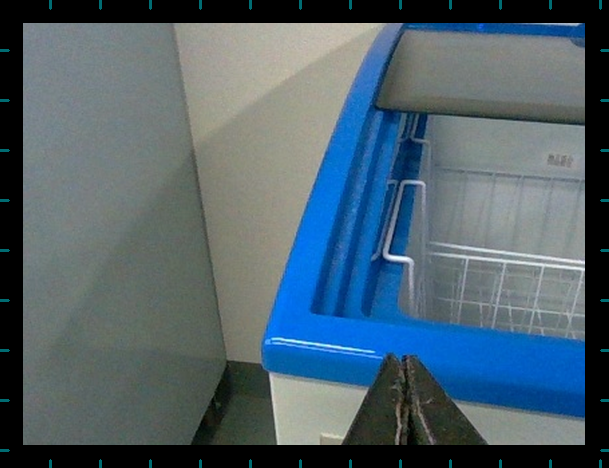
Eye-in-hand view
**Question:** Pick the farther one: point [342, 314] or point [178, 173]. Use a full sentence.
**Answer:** Comparing point [178, 173] and point [342, 314], the more distant object is point [178, 173].

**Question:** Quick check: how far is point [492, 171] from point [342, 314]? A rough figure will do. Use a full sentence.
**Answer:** The real-world distance between point [492, 171] and point [342, 314] is approximately 21 in.

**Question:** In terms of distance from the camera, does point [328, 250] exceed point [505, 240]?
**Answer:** no

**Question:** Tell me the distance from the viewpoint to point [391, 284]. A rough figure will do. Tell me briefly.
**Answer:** The depth at point [391, 284] is 14 in.

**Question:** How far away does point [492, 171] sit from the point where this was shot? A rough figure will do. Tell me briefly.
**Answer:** The photo places point [492, 171] at a depth of 30 in.

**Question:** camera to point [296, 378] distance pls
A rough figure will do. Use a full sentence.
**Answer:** From the look of it, point [296, 378] is 11 in from the camera.

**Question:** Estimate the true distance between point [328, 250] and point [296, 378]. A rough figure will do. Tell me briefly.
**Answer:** The distance of point [328, 250] from point [296, 378] is about 3 in.

